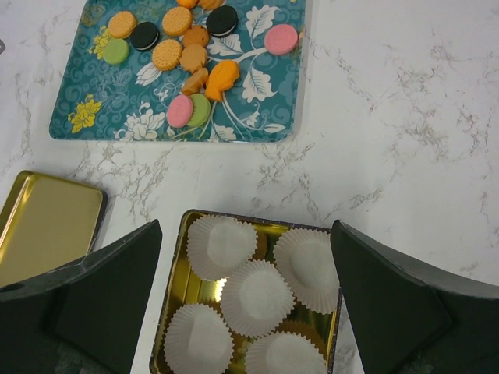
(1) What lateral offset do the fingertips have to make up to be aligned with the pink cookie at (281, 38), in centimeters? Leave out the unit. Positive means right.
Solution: +5
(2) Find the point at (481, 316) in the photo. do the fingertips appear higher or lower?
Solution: higher
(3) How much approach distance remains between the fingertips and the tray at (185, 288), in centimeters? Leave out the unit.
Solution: 5
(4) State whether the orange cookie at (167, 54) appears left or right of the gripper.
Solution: left
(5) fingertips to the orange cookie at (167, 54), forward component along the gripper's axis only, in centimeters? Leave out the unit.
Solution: 35
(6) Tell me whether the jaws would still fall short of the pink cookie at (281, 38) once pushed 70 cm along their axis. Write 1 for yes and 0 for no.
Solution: 0
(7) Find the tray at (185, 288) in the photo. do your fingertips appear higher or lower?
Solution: higher
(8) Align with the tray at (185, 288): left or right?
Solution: left
